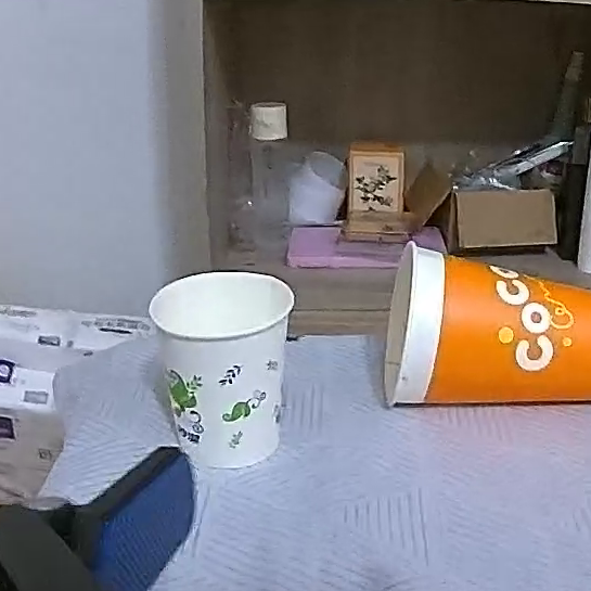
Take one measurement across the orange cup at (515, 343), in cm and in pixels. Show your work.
Physical size ≈ 7.2 cm
Opposite edges: (515, 271), (515, 403)
Apparent size = 403 - 271 = 132 px
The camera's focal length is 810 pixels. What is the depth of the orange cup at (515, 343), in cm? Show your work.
Depth = focal length · physical size / apparent size = 810 · 7.2 / 132 = 44.2 cm
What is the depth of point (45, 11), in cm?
100.5
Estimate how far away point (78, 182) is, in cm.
109.4
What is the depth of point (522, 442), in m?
0.414
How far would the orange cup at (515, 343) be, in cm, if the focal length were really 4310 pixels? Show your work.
Depth = focal length · physical size / apparent size = 4310 · 7.2 / 132 = 235.1 cm
